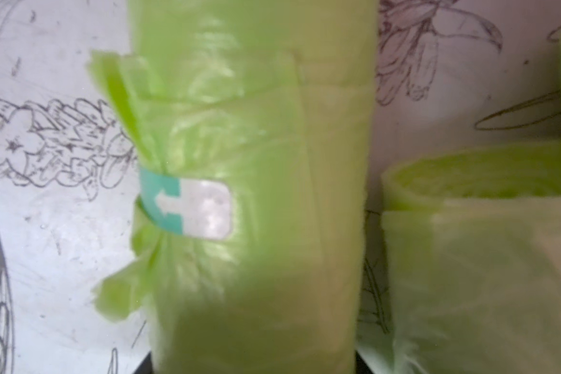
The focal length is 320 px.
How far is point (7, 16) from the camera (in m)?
0.091
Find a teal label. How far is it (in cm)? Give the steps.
Pixel: (185, 212)
Endpoints: (180, 234), (190, 178)
Size in the image = sqrt((190 - 180)^2 + (234 - 178)^2) = 57 px
Physical size: about 1.0 cm
Distance = focal length * physical size / size in the image = 320 * 1.0 / 57 = 5.6 cm
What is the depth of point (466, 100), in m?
0.098
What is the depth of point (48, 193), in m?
0.102
